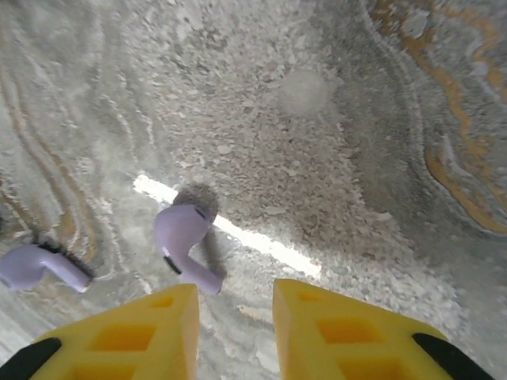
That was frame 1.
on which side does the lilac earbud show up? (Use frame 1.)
left
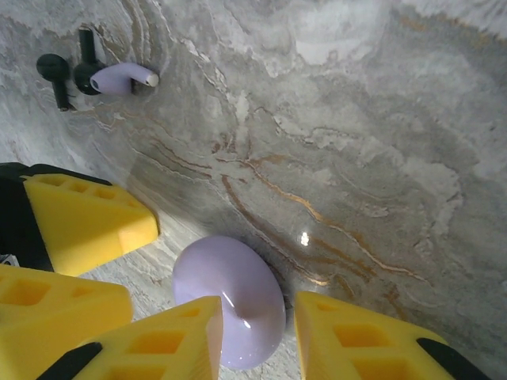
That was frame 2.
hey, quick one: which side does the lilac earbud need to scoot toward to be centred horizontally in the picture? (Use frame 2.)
right
